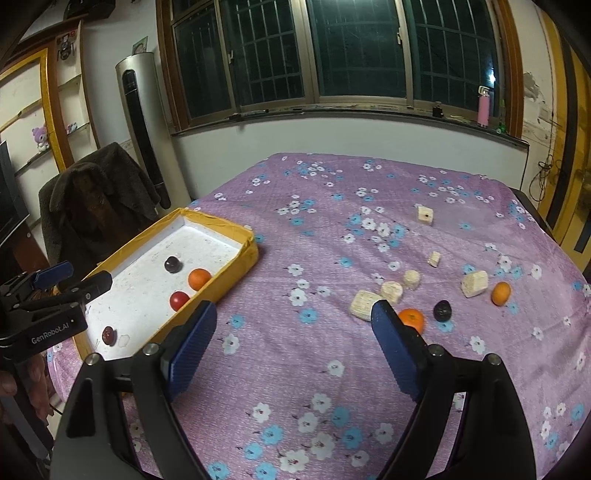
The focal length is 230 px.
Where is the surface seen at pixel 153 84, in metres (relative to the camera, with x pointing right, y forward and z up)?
(-1.113, 1.220, 1.267)

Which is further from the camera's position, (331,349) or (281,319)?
(281,319)

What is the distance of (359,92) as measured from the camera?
3.586 ft

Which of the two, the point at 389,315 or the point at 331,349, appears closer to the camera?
the point at 389,315

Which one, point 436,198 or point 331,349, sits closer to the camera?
point 331,349

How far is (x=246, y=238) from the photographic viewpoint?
1.099 feet

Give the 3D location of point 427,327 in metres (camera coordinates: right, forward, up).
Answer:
(0.146, 0.204, -0.092)

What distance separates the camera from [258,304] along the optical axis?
0.267 metres

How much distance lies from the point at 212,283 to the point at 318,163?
489 millimetres

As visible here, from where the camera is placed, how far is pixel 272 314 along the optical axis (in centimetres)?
25.4

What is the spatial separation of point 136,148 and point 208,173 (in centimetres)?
69.3

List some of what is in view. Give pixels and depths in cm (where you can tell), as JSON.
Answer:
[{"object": "small orange", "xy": [501, 294]}, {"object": "dark plum", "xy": [442, 310], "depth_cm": 20.2}, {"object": "flowered cloth", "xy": [332, 236], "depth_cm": 35.4}]

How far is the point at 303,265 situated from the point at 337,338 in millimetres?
119

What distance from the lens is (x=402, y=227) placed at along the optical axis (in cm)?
32.2

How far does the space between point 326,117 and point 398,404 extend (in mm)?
1321

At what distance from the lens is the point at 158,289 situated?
0.973ft

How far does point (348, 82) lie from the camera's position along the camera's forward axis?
108.7cm

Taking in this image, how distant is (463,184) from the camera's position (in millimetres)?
438
